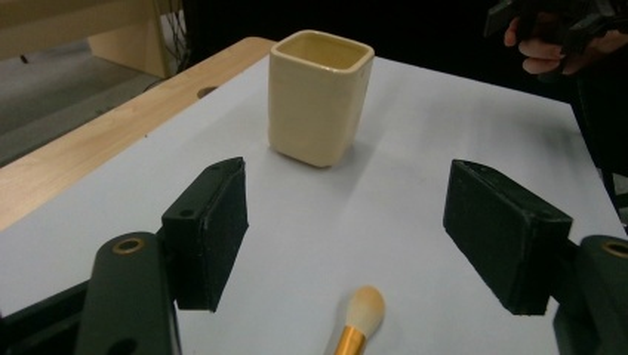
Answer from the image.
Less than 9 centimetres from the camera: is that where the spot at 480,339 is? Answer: no
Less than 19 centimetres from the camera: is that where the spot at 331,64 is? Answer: no
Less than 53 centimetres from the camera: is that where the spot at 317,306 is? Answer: yes
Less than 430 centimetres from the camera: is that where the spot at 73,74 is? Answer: yes
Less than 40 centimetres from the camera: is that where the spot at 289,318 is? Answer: yes
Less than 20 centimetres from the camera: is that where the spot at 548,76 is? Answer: no
